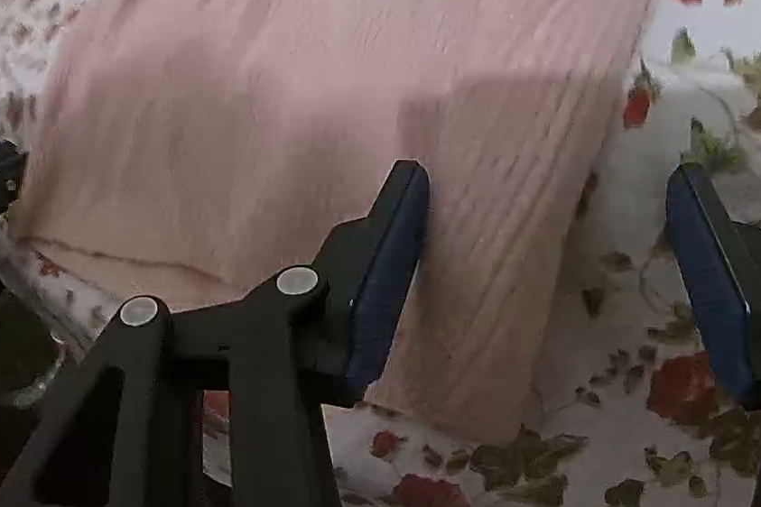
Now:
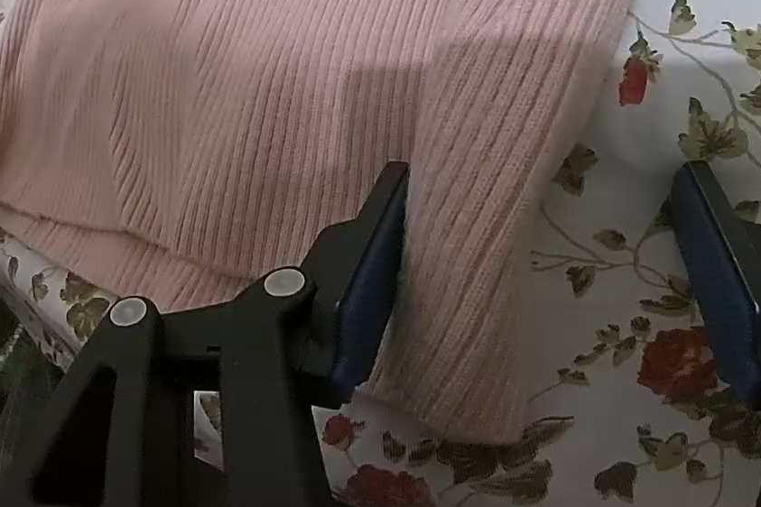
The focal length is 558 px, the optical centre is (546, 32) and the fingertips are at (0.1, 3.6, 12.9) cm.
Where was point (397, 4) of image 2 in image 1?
[422, 47]
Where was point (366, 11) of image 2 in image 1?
[394, 54]
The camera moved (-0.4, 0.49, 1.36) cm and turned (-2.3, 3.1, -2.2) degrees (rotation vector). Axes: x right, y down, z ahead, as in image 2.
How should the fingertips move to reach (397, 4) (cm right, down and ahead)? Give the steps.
Match in image 1: (422, 47)
Lens distortion: too large to triangulate
Estimated depth ≈ 13.6 cm
Right of the camera = (x - centre x) * depth / focal length = (397 - 546) * 13.6 / 558 = -3.6 cm
Down from the camera = (y - centre y) * depth / focal length = (4 - 32) * 13.6 / 558 = -0.7 cm
From the fingertips = (right, down, depth) - fingertips = (-3.6, -0.7, 13.6) - (0.1, 3.6, 12.9) = (-3.7, -4.3, 0.7) cm
Would closing now pinch that exact spot? no
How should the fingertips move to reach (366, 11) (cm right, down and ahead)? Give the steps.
Match in image 1: (394, 54)
Lens distortion: too large to triangulate
Estimated depth ≈ 13.8 cm
Right of the camera ≈ -4.6 cm
Down from the camera ≈ -0.6 cm
From the fingertips = (right, down, depth) - fingertips = (-4.6, -0.6, 13.8) - (0.1, 3.6, 12.9) = (-4.7, -4.2, 0.9) cm
Would closing now pinch that exact spot? no
